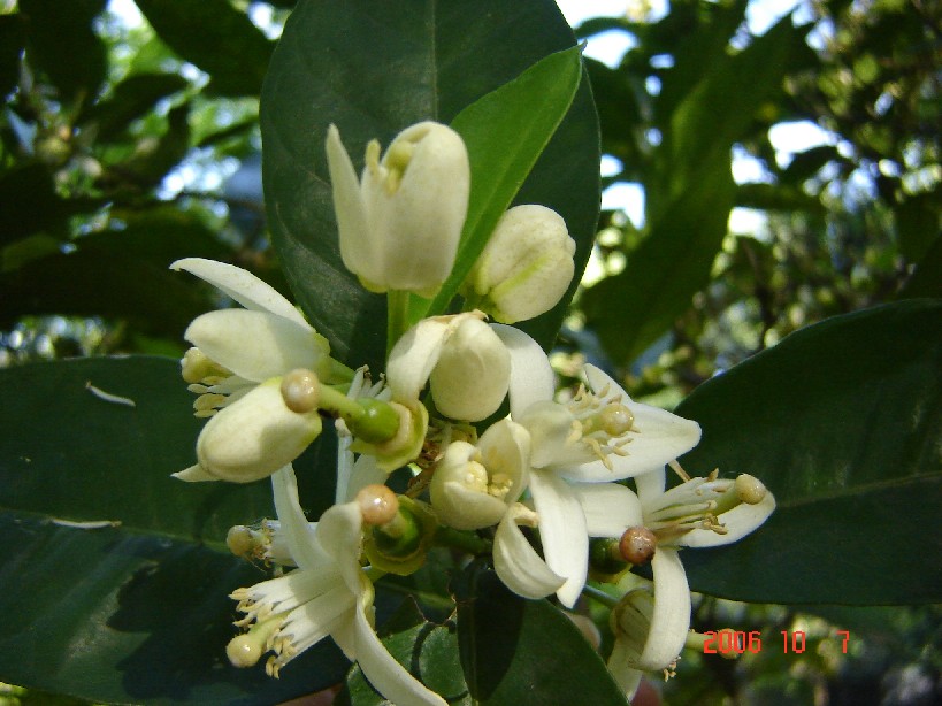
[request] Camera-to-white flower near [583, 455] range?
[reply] about 16.1 cm
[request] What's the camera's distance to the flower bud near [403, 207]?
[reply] about 14.7 cm
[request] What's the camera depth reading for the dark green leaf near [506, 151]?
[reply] about 16.3 cm
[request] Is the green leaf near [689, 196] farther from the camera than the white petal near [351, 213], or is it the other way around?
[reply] the green leaf
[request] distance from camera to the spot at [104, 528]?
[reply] about 19.0 cm
